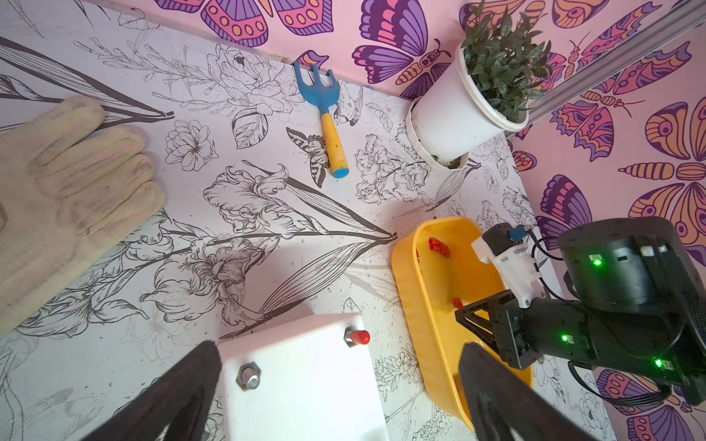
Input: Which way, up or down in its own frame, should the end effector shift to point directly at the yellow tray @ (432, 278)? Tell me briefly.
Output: Move down.
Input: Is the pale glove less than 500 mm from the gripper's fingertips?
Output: yes
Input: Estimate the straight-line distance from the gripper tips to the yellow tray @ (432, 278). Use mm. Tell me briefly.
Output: Around 344 mm, I'd say.
